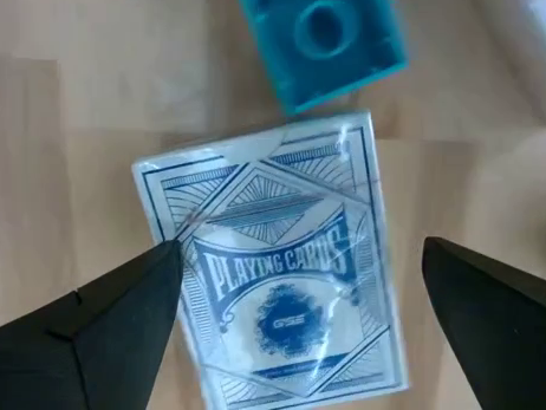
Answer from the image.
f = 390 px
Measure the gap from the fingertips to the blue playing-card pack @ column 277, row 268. Approximately 1.0 centimetres
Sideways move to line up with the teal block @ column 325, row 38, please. Right: 0.2 centimetres
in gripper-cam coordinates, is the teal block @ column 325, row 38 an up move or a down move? Up
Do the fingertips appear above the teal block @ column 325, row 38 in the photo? No
